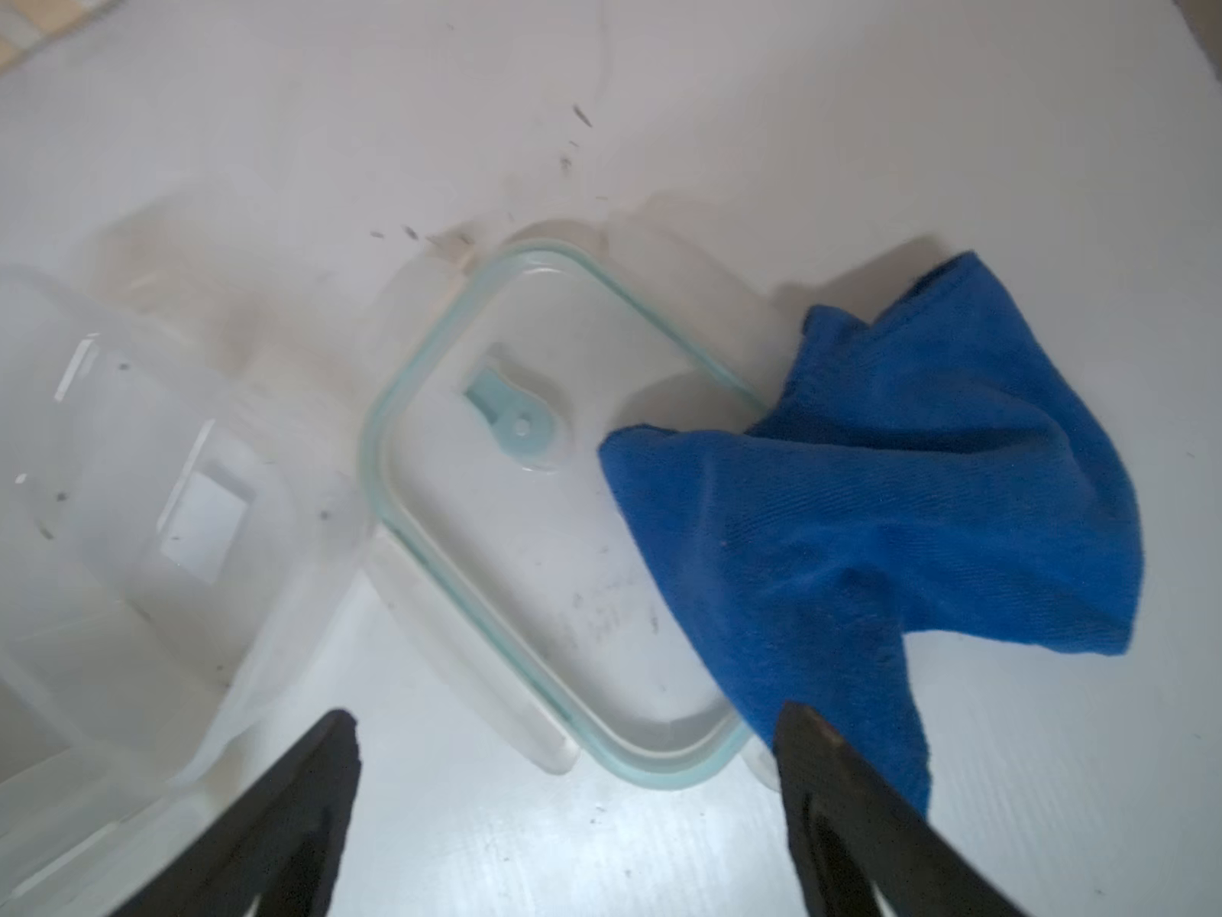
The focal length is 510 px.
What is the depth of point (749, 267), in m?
0.231
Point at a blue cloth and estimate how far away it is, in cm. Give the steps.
Position in the image: (921, 498)
Opposite edges: (705, 663), (1092, 416)
Apparent size = √((1092 - 705)² + (663 - 416)²) = 459 px
Real size ≈ 16.2 cm
Depth = focal length × real size / apparent size = 510 × 16.2 / 459 = 18.0 cm
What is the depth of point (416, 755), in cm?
23.7
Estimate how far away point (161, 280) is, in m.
0.299
